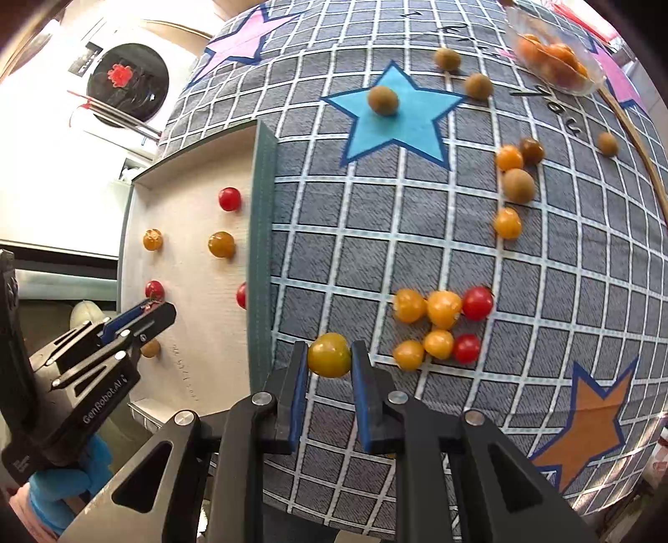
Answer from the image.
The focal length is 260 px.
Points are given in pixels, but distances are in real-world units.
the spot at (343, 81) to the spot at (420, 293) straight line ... 215 mm.
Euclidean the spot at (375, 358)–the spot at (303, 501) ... 171 mm.
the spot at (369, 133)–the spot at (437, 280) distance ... 130 mm.
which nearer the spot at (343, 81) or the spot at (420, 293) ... The spot at (420, 293).
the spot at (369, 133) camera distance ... 186 mm.
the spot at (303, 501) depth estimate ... 185 mm.
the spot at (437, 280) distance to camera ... 166 mm.
